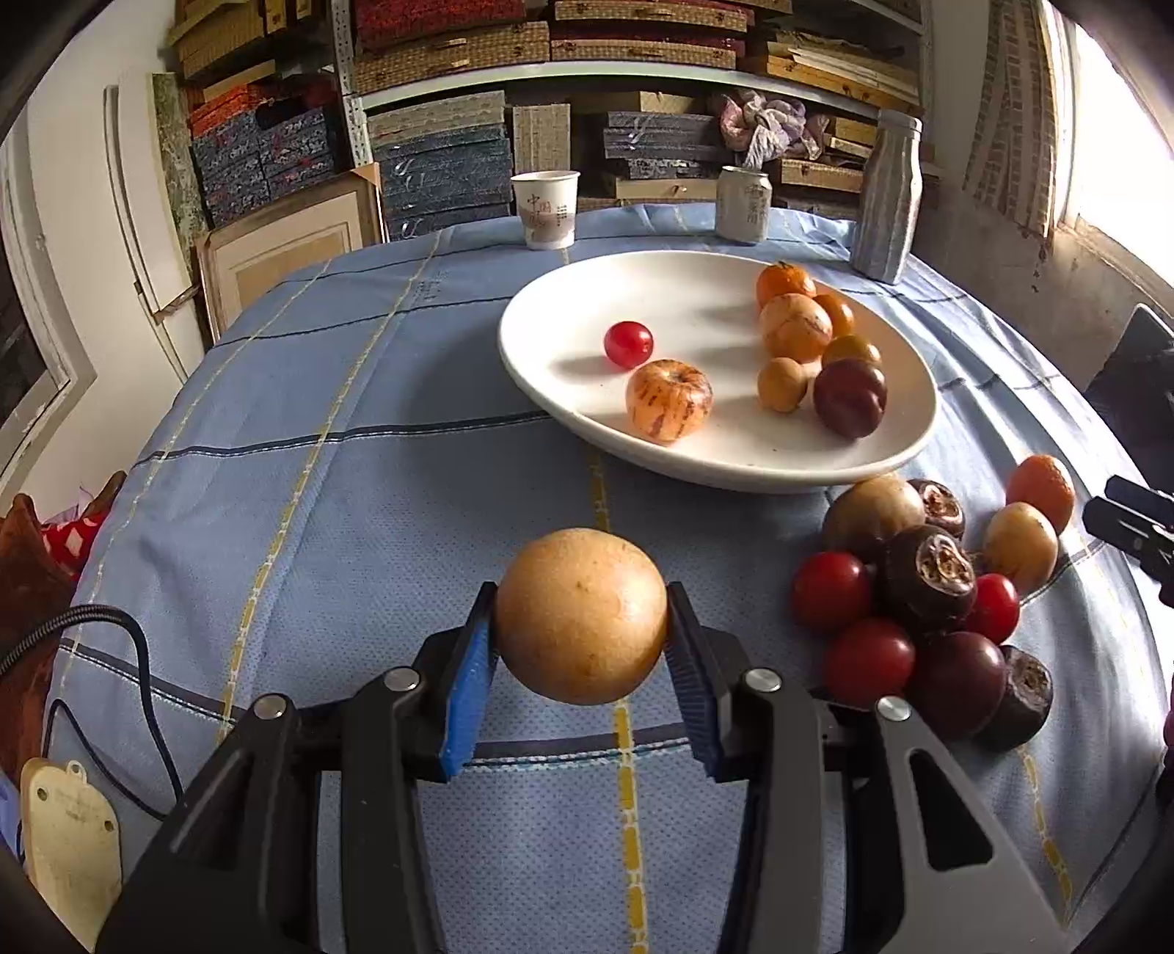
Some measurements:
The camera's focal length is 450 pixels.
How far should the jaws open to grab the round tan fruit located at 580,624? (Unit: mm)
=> I'd estimate 41 mm.
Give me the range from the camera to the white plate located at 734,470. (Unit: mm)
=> The depth is 150 mm.
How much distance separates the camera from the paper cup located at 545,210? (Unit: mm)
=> Somewhere near 405 mm.
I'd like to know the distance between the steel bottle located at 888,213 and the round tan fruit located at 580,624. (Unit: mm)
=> The distance is about 532 mm.
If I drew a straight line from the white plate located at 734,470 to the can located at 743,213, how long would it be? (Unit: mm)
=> Approximately 425 mm.
